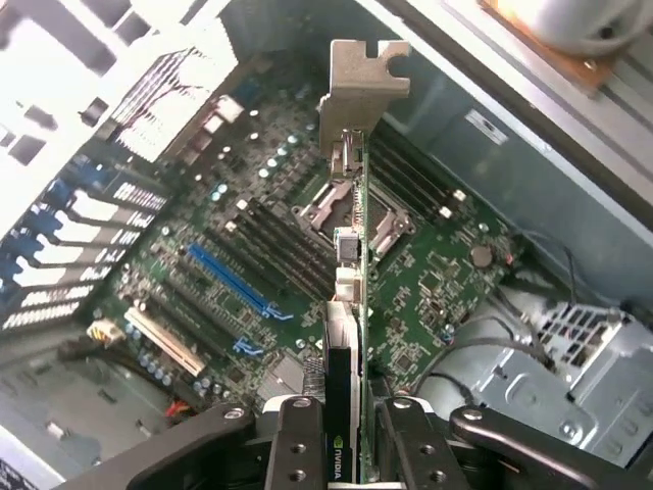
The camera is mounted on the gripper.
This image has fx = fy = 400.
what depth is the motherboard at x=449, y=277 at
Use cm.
Estimated at 37.9 cm.
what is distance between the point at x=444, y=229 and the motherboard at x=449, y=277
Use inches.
They're about 1.8 in apart.
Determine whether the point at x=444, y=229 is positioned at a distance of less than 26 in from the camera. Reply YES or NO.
YES.
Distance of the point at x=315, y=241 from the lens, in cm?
That's 37.6 cm.
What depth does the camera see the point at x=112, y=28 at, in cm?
The camera is 39.7 cm from the point at x=112, y=28.
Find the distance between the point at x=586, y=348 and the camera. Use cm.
Close to 31.6 cm.
